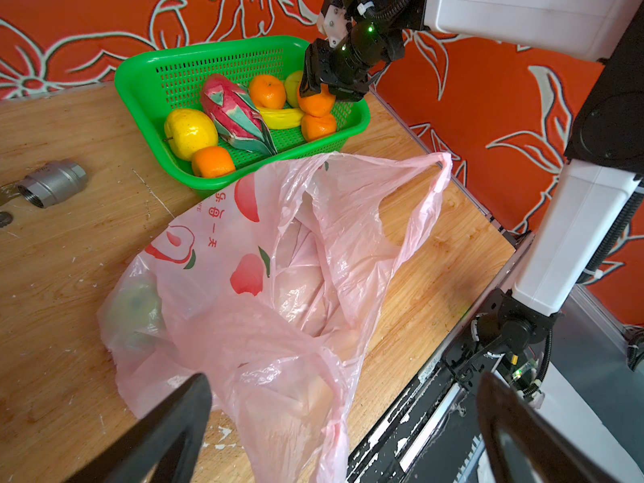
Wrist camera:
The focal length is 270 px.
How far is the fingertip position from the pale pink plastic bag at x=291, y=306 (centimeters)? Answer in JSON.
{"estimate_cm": 33.0}
